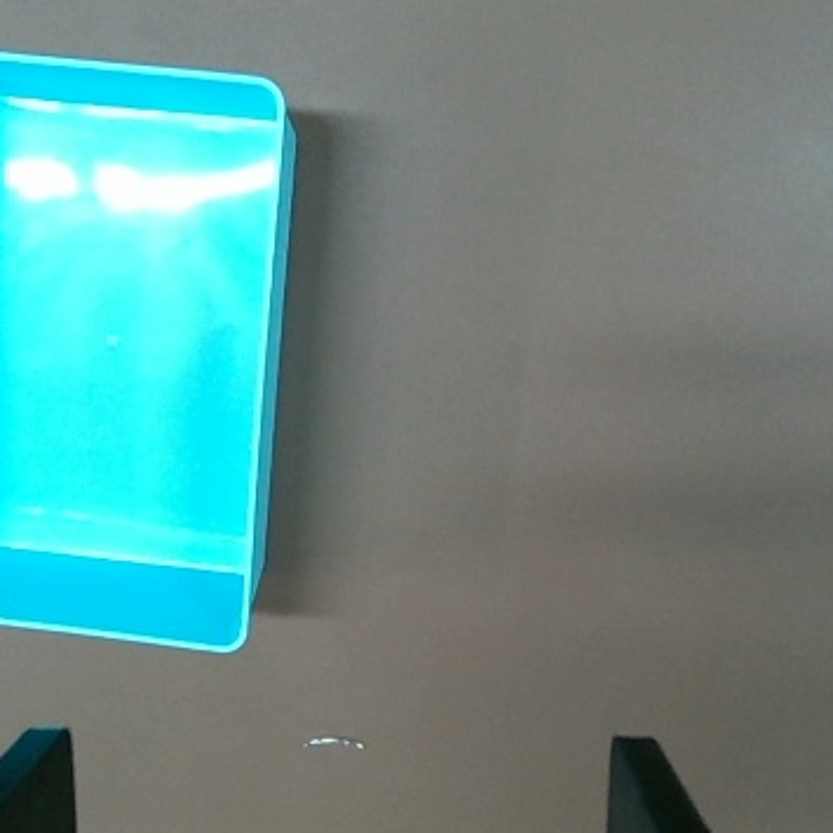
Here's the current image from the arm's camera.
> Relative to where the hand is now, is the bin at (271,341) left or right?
Easy: left.
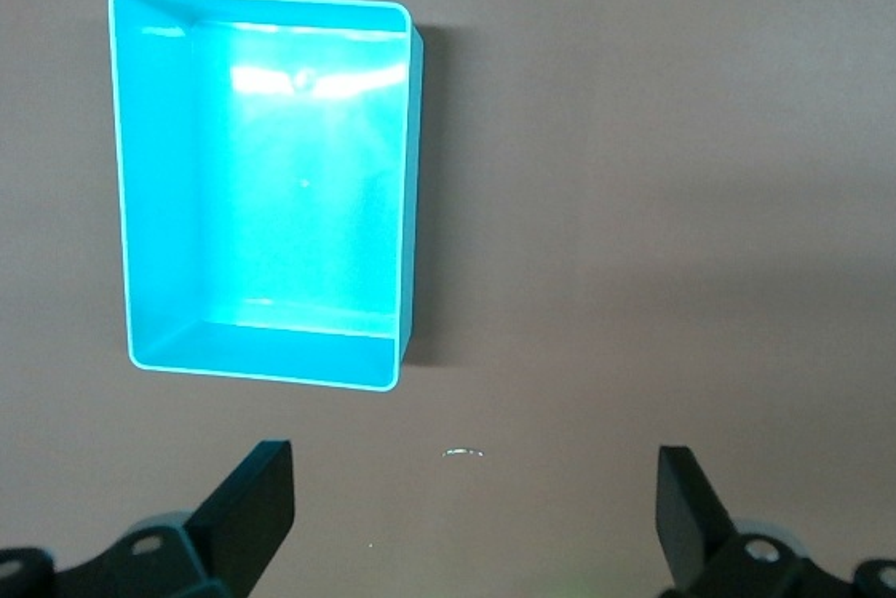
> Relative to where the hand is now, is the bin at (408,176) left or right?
Easy: left.
